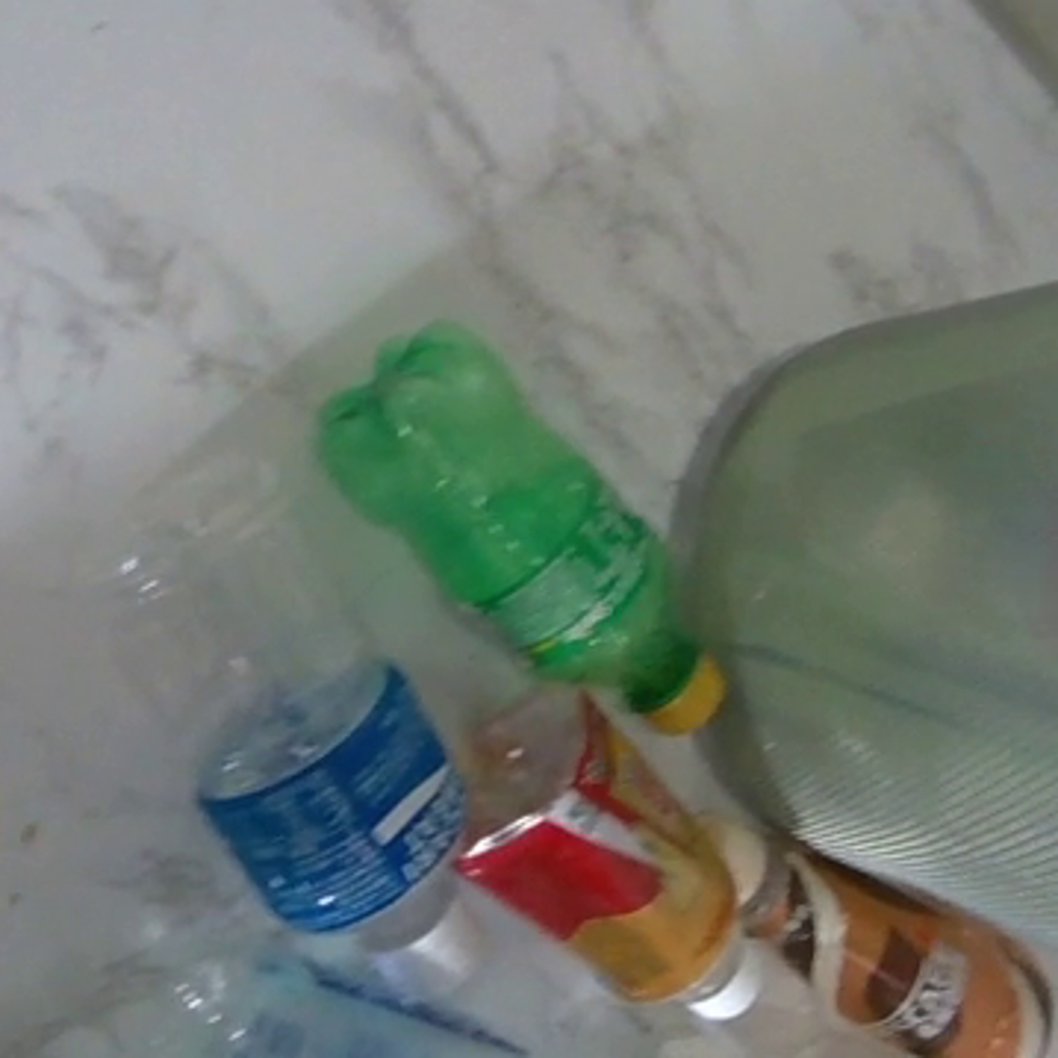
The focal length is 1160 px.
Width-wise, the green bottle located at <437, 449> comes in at 5 cm.
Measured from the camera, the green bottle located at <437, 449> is 33 cm away.
